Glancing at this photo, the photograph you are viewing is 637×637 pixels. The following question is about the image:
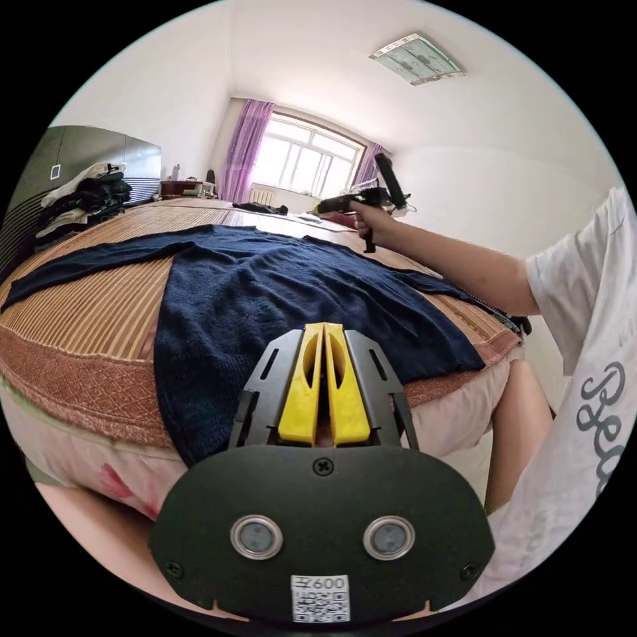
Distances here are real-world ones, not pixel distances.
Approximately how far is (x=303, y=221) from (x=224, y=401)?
4.745ft

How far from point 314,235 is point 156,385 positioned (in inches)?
37.41

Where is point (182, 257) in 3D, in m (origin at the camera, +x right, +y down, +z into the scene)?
(-0.286, -0.136, 0.313)

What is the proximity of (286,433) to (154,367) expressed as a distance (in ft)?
0.482

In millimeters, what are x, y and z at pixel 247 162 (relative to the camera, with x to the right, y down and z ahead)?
(-1632, -3631, 3097)

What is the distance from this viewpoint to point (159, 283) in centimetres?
23.4

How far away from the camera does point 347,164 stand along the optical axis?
3.915 meters

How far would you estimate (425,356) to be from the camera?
274mm

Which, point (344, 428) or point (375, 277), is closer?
point (344, 428)

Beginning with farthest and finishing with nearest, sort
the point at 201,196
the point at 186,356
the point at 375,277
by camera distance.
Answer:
the point at 201,196, the point at 375,277, the point at 186,356

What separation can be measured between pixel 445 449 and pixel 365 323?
0.239 m

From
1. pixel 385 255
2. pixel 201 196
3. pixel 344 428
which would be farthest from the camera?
pixel 201 196

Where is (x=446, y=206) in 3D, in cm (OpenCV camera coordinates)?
(246.7, -228.1, 272.9)

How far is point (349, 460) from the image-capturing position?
4.8cm

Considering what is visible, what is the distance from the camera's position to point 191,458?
89 mm

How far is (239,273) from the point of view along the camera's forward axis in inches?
11.94

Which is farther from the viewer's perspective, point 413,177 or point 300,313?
point 413,177

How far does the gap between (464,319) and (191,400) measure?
2.418 ft

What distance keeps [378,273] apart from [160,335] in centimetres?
62.8

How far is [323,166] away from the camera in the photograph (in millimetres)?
3826

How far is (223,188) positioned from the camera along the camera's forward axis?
326.4cm

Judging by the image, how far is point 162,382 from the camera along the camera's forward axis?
11.7 cm

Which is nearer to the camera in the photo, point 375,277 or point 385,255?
point 375,277
